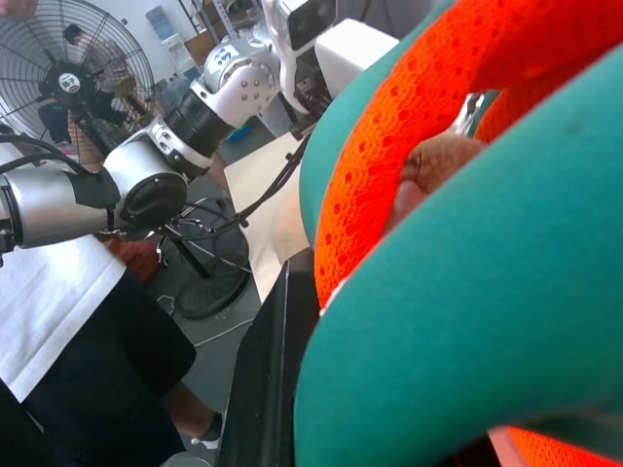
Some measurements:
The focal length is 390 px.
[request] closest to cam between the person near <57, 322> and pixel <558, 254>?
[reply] Pixel <558, 254> is nearer.
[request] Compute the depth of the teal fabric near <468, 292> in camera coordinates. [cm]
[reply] 5 cm.
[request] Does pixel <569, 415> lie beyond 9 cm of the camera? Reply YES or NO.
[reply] NO
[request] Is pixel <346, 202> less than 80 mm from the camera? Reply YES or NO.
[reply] YES
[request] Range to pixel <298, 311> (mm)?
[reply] Pixel <298, 311> sits about 65 mm away.
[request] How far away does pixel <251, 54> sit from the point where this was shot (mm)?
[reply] I'd say 311 mm.
